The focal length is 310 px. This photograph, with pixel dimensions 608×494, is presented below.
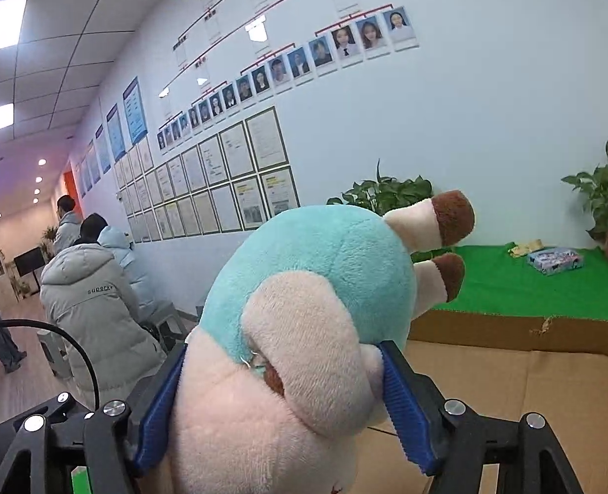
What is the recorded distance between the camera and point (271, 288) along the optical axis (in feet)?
0.320

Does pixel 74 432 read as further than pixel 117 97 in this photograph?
No

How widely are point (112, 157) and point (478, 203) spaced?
3.959m

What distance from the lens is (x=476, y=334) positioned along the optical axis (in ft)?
1.672

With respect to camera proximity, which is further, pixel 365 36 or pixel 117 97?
pixel 117 97

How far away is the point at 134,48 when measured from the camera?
2417 mm

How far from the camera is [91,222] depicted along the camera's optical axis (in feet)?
7.528

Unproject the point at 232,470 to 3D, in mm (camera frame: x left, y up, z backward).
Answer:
(18, -60, -65)

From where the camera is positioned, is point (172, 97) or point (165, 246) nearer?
point (172, 97)

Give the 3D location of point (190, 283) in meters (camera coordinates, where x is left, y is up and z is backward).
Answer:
(1.130, -0.354, -2.900)

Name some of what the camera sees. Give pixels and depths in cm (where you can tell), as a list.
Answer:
- green table (530, 288): 85.9 cm
- plush toy (309, 317): 9.1 cm
- small colourful pack (556, 260)
- open cardboard box (530, 397): 37.9 cm

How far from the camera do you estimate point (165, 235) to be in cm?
295.5

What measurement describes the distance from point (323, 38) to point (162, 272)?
2929mm

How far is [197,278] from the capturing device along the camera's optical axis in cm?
277.3

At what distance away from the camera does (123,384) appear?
1223mm

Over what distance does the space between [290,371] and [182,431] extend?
3.7 centimetres

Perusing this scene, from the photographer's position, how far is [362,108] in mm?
1351

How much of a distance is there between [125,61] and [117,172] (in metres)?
1.419
